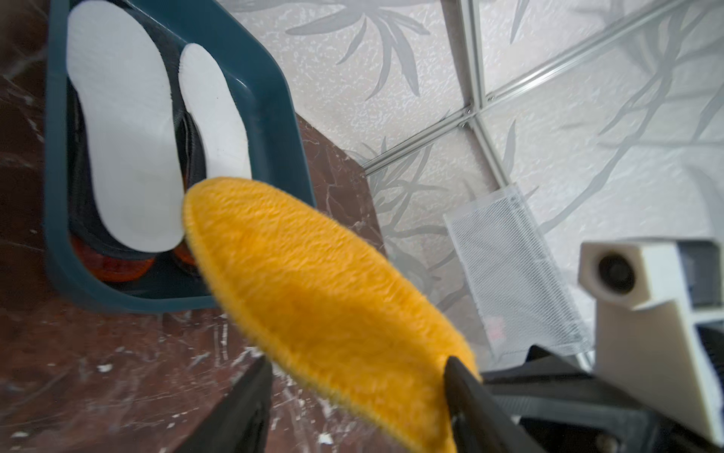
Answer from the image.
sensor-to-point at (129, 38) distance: 23.4 centimeters
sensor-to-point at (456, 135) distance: 77.7 centimeters
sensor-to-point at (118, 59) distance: 21.5 centimeters
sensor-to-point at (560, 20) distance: 58.0 centimeters
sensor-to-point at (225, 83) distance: 31.2 centimeters
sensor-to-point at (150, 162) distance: 20.4 centimeters
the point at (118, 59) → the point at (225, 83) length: 11.0 centimeters
